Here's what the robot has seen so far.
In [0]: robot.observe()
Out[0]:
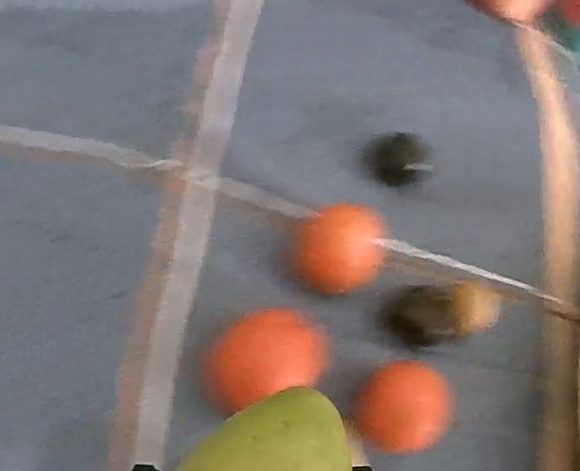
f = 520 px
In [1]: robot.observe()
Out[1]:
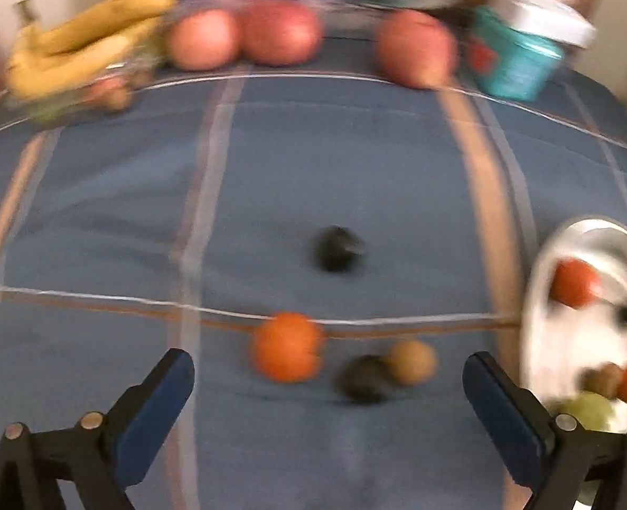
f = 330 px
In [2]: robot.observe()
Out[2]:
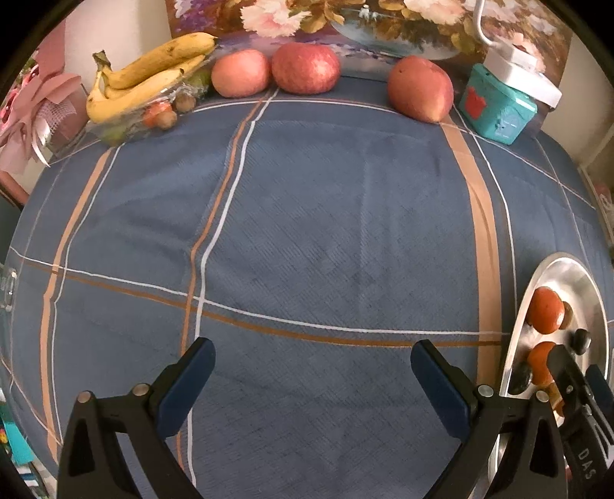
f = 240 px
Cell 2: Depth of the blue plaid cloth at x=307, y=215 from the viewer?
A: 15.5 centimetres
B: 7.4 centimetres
A: 15.5 centimetres
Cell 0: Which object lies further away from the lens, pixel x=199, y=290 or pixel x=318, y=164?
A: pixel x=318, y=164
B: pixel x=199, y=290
A: pixel x=318, y=164
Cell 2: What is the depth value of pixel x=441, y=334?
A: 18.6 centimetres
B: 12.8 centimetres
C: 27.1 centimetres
B: 12.8 centimetres
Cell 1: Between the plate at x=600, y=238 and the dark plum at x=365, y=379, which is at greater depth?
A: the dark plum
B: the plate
B: the plate
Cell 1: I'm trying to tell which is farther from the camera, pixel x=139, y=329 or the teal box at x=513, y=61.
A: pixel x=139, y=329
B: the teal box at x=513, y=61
B: the teal box at x=513, y=61
